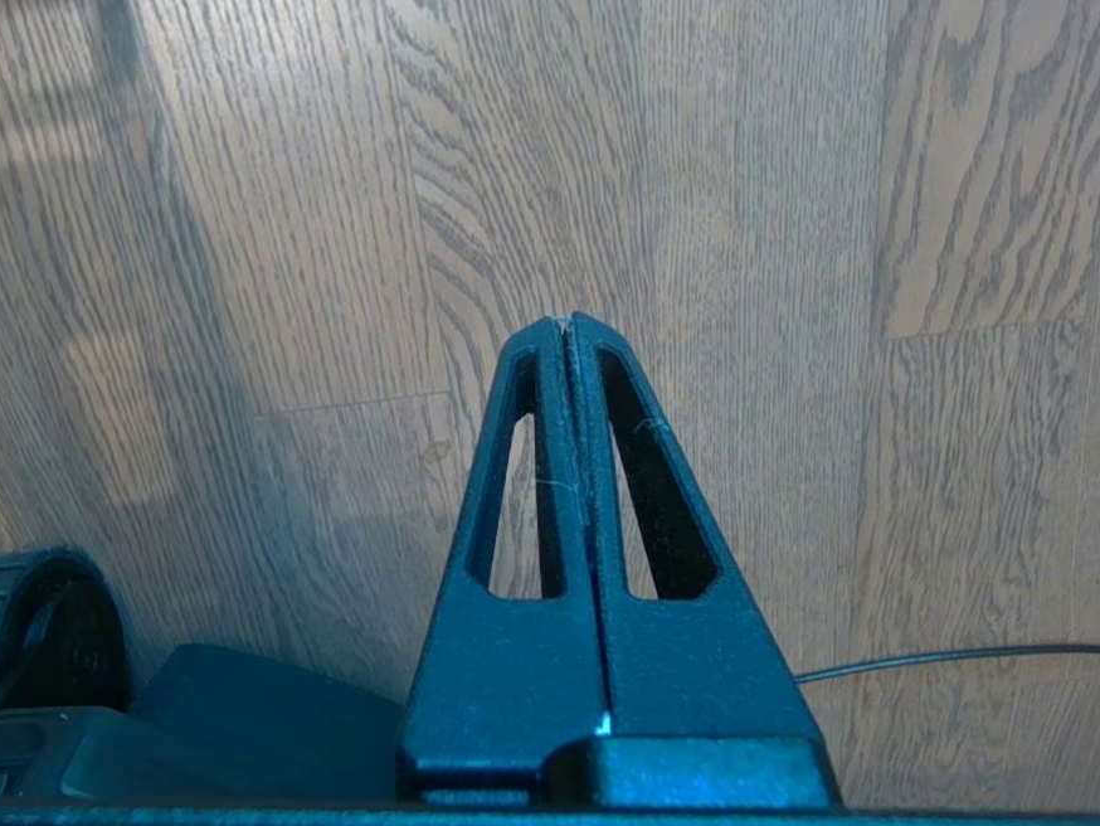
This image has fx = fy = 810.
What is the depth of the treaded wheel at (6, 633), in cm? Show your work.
Actual span ≈ 7.5 cm
Edge pixels: (0, 555), (10, 683)
Span in pixels = √((10 - 0)² + (683 - 555)²) = 128 px
Distance = focal length · actual span / span in pixels = 810 · 7.5 / 128 = 47.5 cm
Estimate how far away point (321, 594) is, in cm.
56.2
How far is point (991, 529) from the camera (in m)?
0.53
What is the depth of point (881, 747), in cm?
60.4
